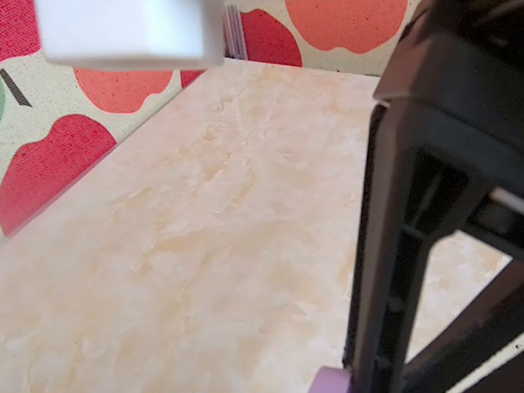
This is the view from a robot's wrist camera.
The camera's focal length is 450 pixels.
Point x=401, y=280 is 8.9 inches above the table.
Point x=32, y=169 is 0.8 inches above the table.
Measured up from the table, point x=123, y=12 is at 10.6 inches.
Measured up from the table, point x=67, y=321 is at 0.0 inches.
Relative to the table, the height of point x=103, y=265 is 0.0 inches.
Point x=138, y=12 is 10.6 inches above the table.
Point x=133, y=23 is 10.5 inches above the table.
